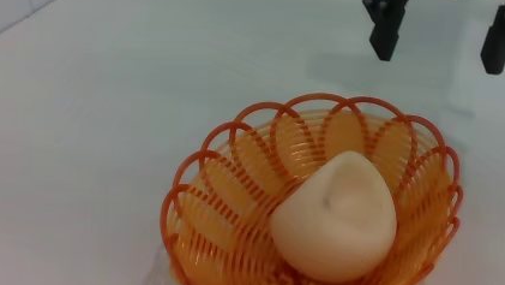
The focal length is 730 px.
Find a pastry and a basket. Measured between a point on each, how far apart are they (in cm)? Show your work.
Pastry: at (336, 217), depth ≈ 34.4 cm
Basket: at (250, 165), depth ≈ 40.3 cm
Difference in the image plane ≈ 4.6 cm
Depth difference = 40.3 - 34.4 = 5.9 cm
Total distance = √(difference in the image plane² + depth difference²) = √(4.6² + 5.9²) = 7.5 cm
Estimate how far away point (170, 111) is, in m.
0.519
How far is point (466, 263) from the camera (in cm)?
38.0
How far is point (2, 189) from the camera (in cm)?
43.7
